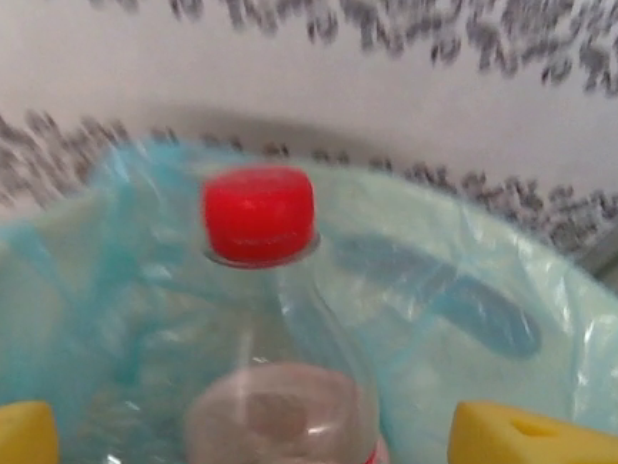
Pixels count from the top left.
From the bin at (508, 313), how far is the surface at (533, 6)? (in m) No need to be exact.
0.13 m

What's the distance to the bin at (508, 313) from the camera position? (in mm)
225 mm

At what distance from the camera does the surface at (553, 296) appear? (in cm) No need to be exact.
21 cm

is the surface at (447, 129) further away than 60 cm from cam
nope

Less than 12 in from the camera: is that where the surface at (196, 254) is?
yep

